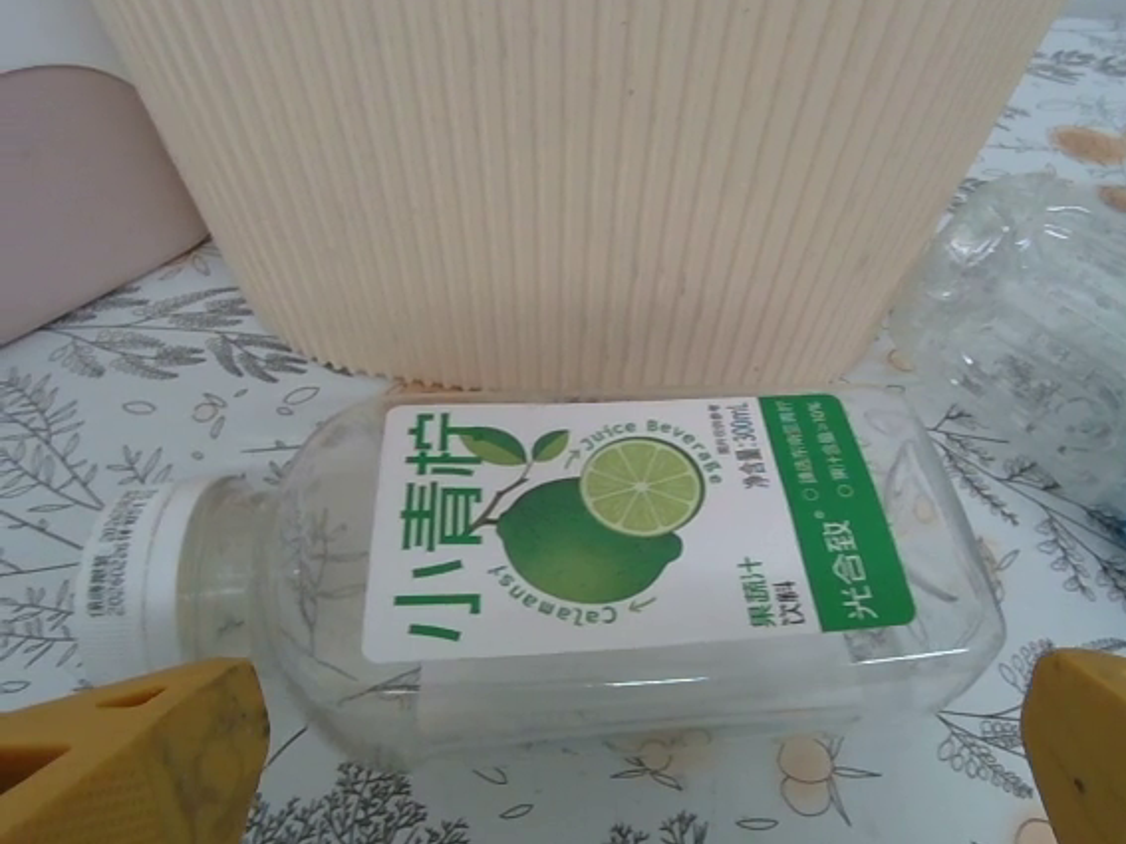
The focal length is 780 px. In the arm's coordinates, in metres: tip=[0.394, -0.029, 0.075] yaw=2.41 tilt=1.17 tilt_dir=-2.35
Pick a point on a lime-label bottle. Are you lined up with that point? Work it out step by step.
Lime-label bottle: at (636, 562)
Where the gripper would land if lowered vertically: (608, 835)
Gap right in the image ~ 0.002 m
Gap up in the image ~ 0.034 m
Image right, in the arm's axes = (cos(yaw), sin(yaw)) = (cos(2.41), sin(2.41)) = (-0.744, 0.668)
Image up, in the arm's axes = (-sin(yaw), cos(yaw)) = (-0.668, -0.744)
Move = gap right * image right + gap up * image up = 0.002 * (-0.744, 0.668) + 0.034 * (-0.668, -0.744) = (-0.024, -0.024) m
Goal = tip + move = (0.394, -0.029) + (-0.024, -0.024) = (0.370, -0.053) m
Distance to move = sqrt((-0.024)**2 + (-0.024)**2) = 0.034 m
Lined up (within 0.02 m)? 0.034 >= 0.02, so no
